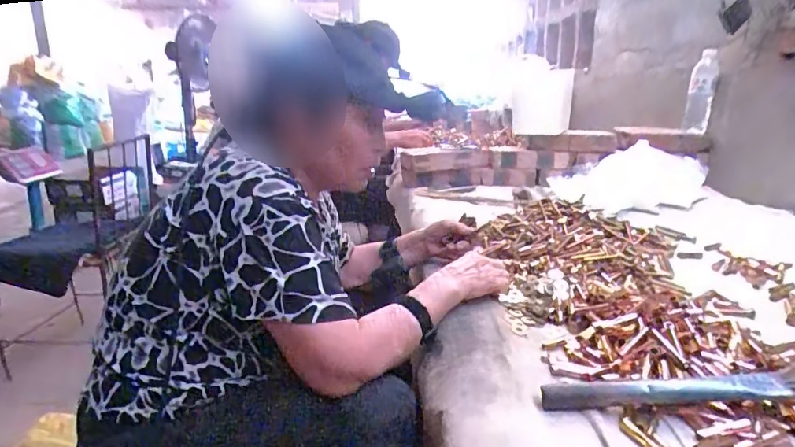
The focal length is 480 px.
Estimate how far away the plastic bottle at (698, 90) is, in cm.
142.8
